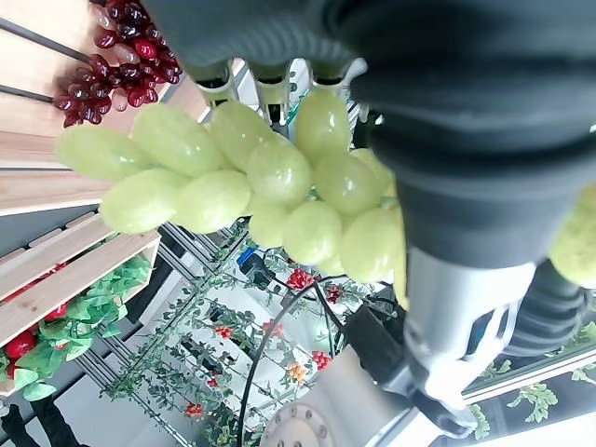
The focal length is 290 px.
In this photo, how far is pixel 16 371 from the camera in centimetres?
53.7

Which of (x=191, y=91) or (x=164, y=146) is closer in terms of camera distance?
(x=164, y=146)

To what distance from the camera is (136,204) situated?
0.316 ft

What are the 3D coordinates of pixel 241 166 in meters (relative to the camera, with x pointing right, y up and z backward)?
(-0.024, 0.028, -0.113)

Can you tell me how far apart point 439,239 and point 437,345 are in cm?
3.9

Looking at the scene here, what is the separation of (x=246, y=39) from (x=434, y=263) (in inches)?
2.69

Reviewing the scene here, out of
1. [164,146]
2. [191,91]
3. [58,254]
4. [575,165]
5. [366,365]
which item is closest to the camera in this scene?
[575,165]

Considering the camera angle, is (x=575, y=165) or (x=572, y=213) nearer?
(x=575, y=165)

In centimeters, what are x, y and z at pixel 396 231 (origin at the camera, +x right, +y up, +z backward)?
(3.2, 0.3, -10.1)

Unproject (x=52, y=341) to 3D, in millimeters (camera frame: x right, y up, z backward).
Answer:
(-482, -199, -562)

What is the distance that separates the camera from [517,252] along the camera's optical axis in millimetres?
61

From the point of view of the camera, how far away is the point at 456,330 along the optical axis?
0.08 metres

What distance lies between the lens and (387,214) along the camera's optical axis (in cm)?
10.6

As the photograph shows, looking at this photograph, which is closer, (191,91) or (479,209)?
(479,209)

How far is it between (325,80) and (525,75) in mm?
86

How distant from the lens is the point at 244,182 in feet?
0.36

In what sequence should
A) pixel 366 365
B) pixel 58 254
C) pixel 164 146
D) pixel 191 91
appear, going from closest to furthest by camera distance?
pixel 164 146
pixel 366 365
pixel 191 91
pixel 58 254

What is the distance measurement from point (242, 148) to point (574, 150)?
0.311 ft

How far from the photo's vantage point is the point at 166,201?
0.331ft

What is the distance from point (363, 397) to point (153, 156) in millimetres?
154

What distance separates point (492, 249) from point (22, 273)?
2.164 feet

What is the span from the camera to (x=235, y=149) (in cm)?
11.1

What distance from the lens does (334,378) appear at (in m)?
0.17
